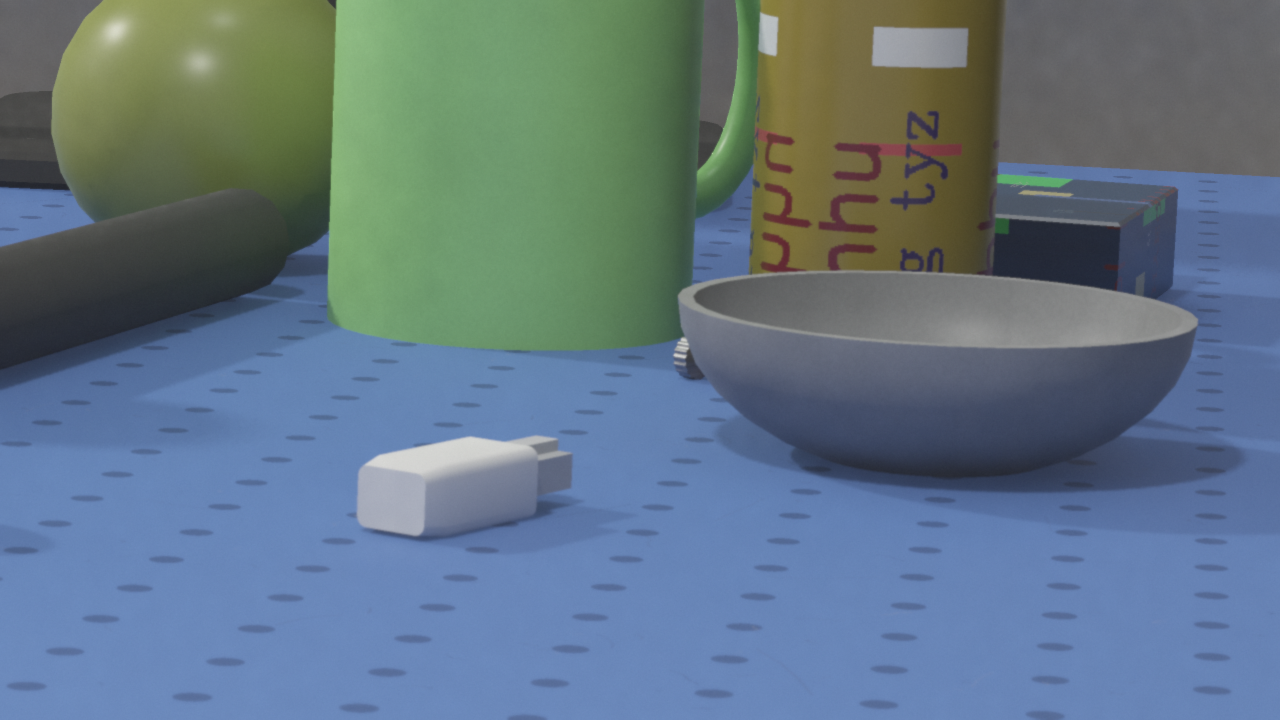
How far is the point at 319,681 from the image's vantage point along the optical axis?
75.3 cm

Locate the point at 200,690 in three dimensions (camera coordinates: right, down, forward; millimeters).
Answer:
(-67, 50, 744)

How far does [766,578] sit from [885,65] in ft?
0.713

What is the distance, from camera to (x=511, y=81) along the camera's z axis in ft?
3.546

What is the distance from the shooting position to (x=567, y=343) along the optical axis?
1.092 meters

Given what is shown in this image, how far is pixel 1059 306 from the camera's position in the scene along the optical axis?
100.9 centimetres

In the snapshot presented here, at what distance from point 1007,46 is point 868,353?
0.689m

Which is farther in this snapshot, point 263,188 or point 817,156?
point 263,188

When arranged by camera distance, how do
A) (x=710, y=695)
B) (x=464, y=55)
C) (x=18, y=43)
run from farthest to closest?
(x=18, y=43), (x=464, y=55), (x=710, y=695)

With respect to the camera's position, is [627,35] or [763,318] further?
[627,35]

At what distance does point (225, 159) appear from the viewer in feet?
3.811

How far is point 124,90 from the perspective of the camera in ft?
3.822

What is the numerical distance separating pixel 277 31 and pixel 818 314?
0.693ft

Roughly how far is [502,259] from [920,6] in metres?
0.115

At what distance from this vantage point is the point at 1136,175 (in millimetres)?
1482

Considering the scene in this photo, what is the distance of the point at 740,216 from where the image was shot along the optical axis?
1344mm

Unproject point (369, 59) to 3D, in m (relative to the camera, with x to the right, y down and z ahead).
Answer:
(-0.060, -0.067, 1.096)
